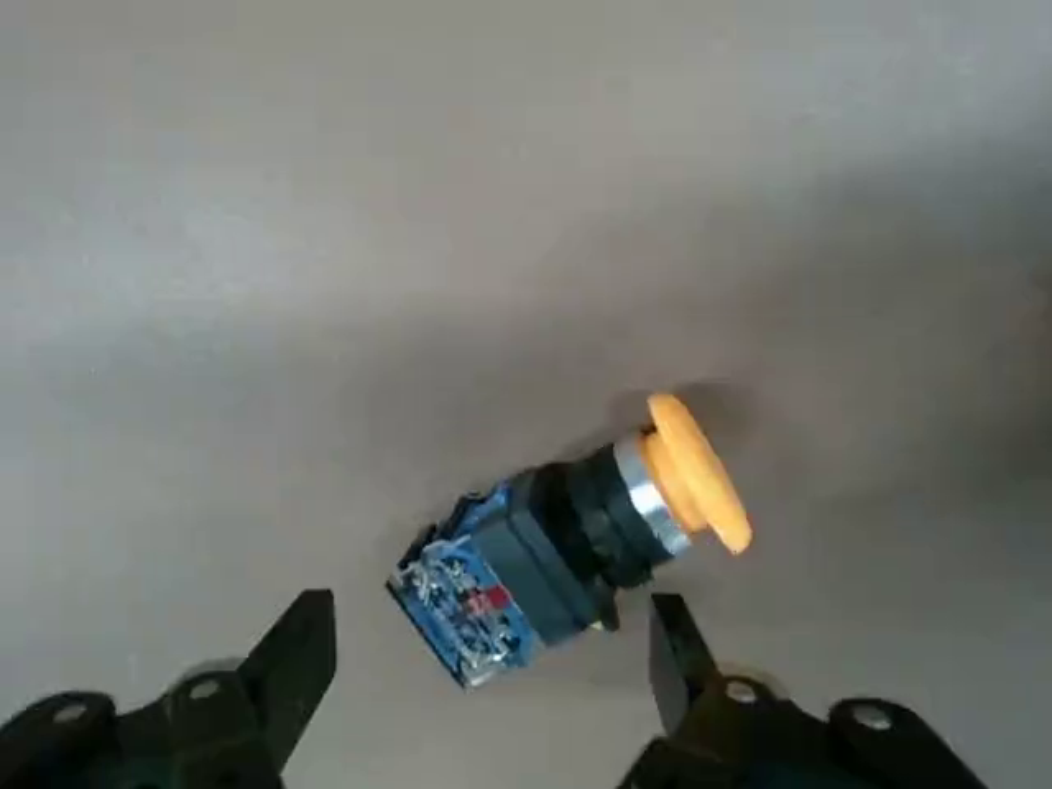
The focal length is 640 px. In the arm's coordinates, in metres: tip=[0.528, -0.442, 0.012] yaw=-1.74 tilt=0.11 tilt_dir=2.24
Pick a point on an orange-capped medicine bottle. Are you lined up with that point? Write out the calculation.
Orange-capped medicine bottle: at (551, 551)
Going straight down, the gripper lands at: (494, 610)
Gap right in the picture ≈ 0.015 m
Gap up in the picture ≈ 0.022 m
Picture right, in the arm's axes = (cos(yaw), sin(yaw)) = (cos(-1.74), sin(-1.74)) = (-0.168, -0.986)
Picture up, in the arm's axes = (-sin(yaw), cos(yaw)) = (0.986, -0.168)
Move = gap right × picture right + gap up × picture up = 0.015 × (-0.168, -0.986) + 0.022 × (0.986, -0.168) = (0.019, -0.018) m
Goal = tip + move = (0.528, -0.442) + (0.019, -0.018) = (0.547, -0.460) m
Length of the move = √(0.019² + (-0.018)²) = 0.026 m
Lined up (within 0.02 m)? 0.026 ≥ 0.02, so no
